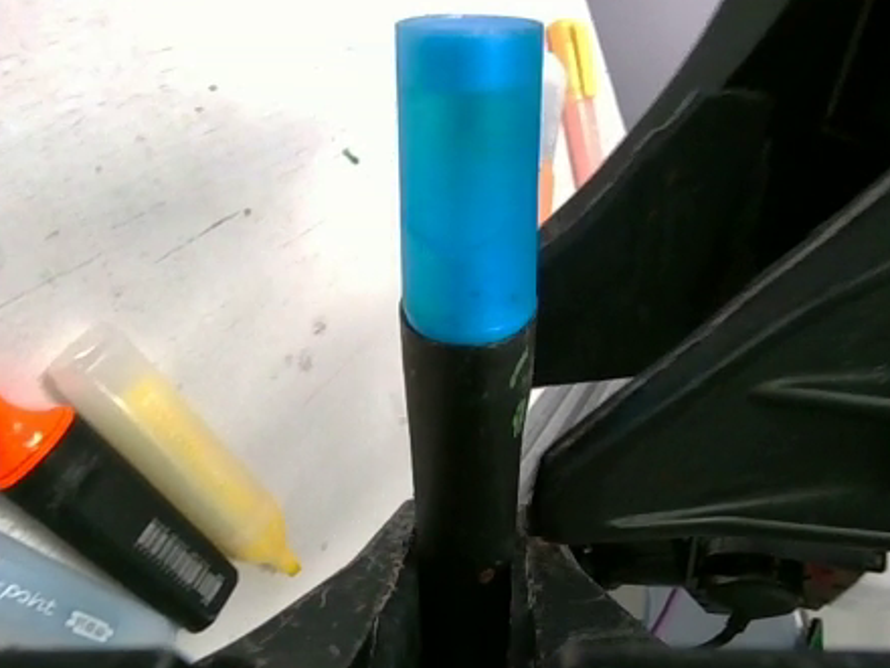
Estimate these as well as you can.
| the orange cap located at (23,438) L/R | Left |
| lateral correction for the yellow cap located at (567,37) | Right |
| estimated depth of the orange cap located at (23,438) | 8 inches |
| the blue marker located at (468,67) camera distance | 3 inches |
